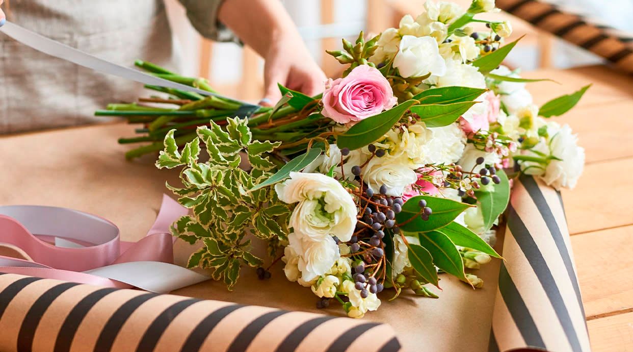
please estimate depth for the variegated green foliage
76.8 centimeters.
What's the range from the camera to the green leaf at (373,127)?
74.5 centimeters or so.
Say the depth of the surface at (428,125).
The camera is 77.1 centimeters from the surface at (428,125).
